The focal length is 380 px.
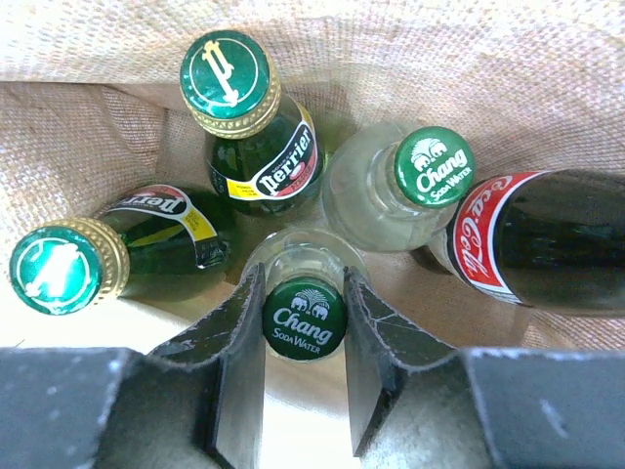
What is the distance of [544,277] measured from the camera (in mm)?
135

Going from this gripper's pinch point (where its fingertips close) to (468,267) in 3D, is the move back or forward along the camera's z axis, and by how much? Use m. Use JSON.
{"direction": "forward", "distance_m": 0.022}

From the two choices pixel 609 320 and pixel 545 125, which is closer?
pixel 545 125

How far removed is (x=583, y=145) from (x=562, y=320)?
108 mm

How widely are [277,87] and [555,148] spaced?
0.11 m

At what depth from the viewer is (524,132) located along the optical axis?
0.15 m

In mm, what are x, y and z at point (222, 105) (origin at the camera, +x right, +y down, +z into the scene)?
(-24, -35, 103)

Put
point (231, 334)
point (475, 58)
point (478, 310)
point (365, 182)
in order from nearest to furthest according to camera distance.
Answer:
1. point (231, 334)
2. point (475, 58)
3. point (365, 182)
4. point (478, 310)

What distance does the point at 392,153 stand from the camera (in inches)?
5.09

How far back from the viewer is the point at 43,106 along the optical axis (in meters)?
0.14

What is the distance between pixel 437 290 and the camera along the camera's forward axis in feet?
0.95

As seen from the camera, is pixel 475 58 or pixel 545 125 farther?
pixel 545 125

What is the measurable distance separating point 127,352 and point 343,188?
0.14 m

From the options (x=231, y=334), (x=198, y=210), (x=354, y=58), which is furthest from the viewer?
(x=198, y=210)

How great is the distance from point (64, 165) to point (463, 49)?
0.470 feet

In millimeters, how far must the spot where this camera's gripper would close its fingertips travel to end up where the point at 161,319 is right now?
60

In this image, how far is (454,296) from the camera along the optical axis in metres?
0.29

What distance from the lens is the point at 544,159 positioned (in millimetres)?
164

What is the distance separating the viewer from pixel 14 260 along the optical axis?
0.334 ft

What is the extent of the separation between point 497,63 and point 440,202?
4.5 cm

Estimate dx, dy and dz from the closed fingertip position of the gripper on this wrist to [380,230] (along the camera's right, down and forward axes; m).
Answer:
(0.032, -0.019, 0.021)

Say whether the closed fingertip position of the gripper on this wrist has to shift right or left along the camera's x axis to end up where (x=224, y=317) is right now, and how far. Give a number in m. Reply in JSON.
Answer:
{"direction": "left", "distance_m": 0.020}

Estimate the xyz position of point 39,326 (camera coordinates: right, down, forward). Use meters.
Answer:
(-0.094, 0.031, 0.130)

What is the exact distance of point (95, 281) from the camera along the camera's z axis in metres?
0.10

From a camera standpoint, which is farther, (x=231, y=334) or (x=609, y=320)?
(x=609, y=320)

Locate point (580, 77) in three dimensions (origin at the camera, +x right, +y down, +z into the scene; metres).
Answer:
(0.075, -0.044, 0.105)

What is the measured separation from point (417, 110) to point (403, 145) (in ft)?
0.21
